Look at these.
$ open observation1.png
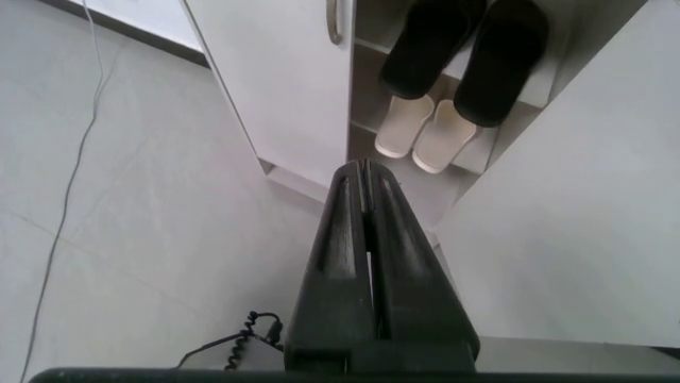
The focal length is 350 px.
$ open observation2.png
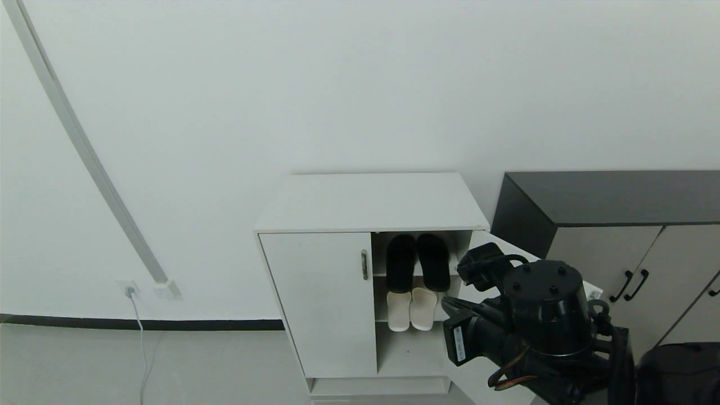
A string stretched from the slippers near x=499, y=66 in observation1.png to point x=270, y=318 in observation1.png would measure 29.4 in.
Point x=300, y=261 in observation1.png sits 35.2 in from the camera.
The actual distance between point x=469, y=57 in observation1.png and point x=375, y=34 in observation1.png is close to 5.3 in.
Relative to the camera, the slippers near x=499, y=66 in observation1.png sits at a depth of 17.6 in.
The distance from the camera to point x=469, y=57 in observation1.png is 18.3 in.
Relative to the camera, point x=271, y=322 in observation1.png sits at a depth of 34.0 in.
